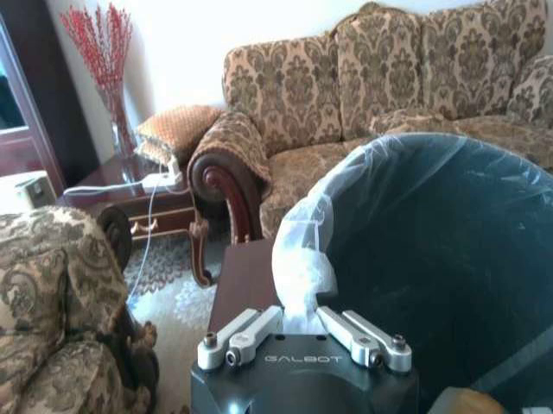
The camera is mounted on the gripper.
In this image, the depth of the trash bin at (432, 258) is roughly 28 cm.
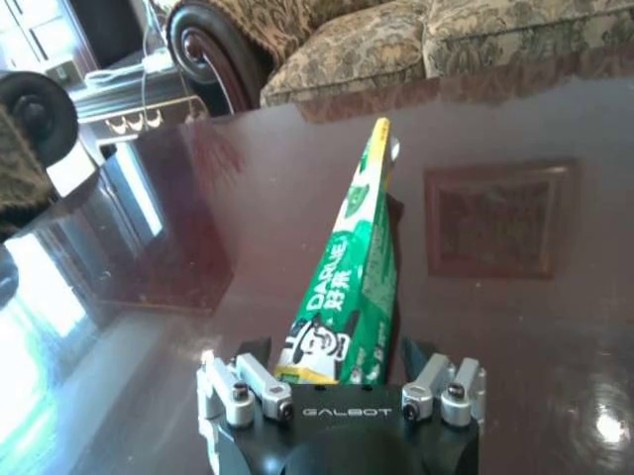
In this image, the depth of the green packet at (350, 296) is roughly 20 cm.
